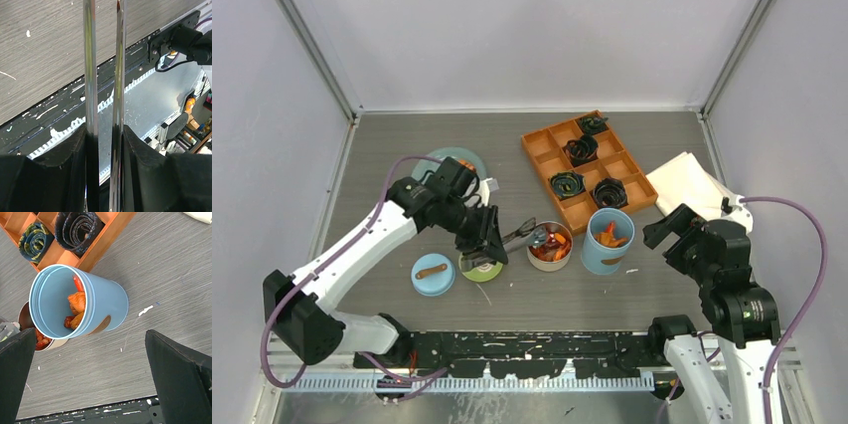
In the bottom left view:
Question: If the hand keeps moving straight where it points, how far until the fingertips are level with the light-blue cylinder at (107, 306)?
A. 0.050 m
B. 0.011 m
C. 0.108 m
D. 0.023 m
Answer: C

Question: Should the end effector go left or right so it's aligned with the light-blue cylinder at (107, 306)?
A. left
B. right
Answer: B

